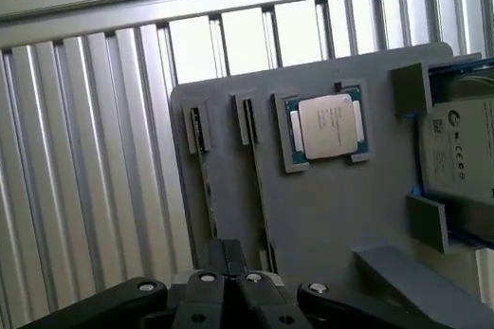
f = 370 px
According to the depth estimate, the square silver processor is 10 in from the camera.
